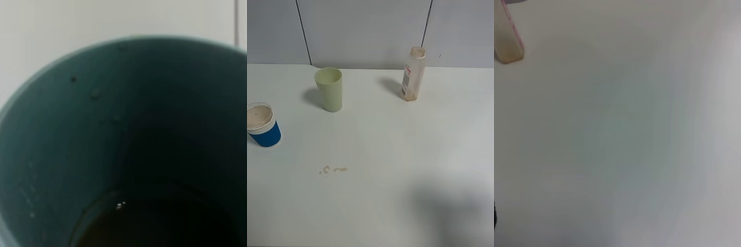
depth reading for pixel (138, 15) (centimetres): 41.8
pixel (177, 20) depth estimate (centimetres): 41.7
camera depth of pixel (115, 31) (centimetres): 42.5
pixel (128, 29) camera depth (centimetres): 42.4
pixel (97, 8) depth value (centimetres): 42.0
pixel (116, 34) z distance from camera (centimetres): 42.7
